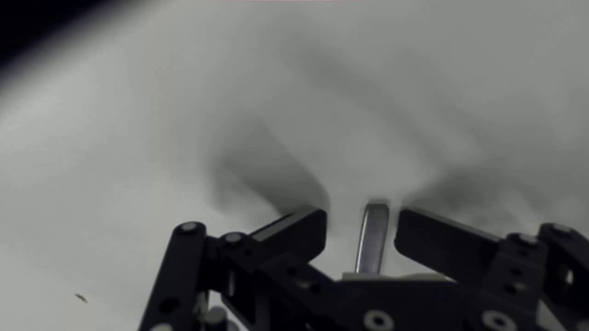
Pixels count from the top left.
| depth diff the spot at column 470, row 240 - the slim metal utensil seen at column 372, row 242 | -0.023 m. |
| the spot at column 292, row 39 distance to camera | 0.109 m. |
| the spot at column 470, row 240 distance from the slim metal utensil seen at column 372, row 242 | 0.039 m. |
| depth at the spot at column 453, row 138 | 0.125 m. |
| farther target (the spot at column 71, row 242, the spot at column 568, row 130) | The spot at column 71, row 242. |
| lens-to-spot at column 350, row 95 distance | 0.118 m. |
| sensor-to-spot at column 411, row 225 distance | 0.134 m. |
